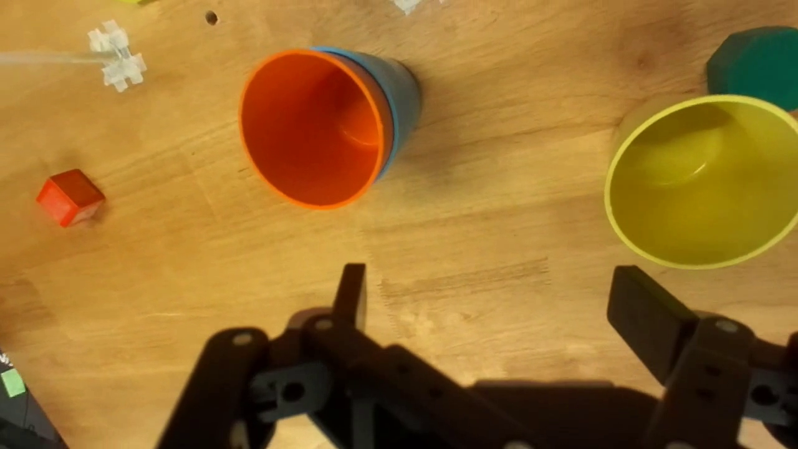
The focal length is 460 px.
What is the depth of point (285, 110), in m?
0.254
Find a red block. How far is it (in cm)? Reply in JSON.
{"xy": [70, 198], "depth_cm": 40.7}
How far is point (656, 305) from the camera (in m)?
0.132
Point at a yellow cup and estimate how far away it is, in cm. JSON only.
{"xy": [702, 186], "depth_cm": 25.8}
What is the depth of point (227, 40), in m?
0.329
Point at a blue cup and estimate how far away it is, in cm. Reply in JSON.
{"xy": [394, 78], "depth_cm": 24.6}
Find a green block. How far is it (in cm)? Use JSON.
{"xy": [752, 66], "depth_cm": 20.9}
